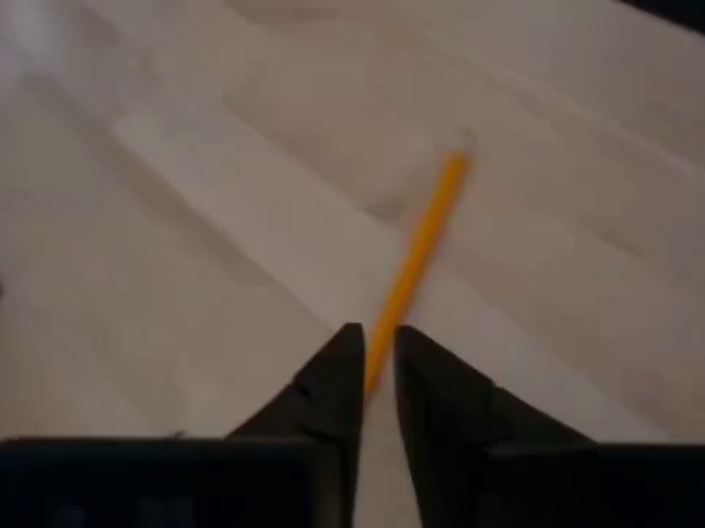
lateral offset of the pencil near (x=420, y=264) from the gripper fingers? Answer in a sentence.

That's 20 mm right.

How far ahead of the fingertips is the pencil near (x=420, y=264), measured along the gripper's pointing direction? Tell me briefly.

Still 80 mm.

